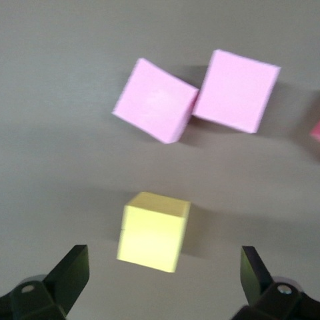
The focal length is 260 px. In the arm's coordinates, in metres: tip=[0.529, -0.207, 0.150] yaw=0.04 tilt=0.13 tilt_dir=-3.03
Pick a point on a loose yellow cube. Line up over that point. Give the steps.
Loose yellow cube: pixel (153, 231)
Spot straight below the gripper: (186, 208)
Gap right in the picture ≈ -0.032 m
Gap up in the picture ≈ -0.018 m
Picture right, in the arm's axes = (cos(yaw), sin(yaw)) = (cos(0.04), sin(0.04)) = (0.999, 0.040)
Picture up, in the arm's axes = (-sin(yaw), cos(yaw)) = (-0.040, 0.999)
Move = gap right · picture right + gap up · picture up = -0.032 · (0.999, 0.040) + (-0.018) · (-0.040, 0.999) = (-0.031, -0.019) m
Target = tip + move = (0.529, -0.207) + (-0.031, -0.019) = (0.498, -0.226) m
Length of the move = √((-0.031)² + (-0.019)²) = 0.036 m
Lined up already (within 0.02 m)? 0.036 ≥ 0.02, so no
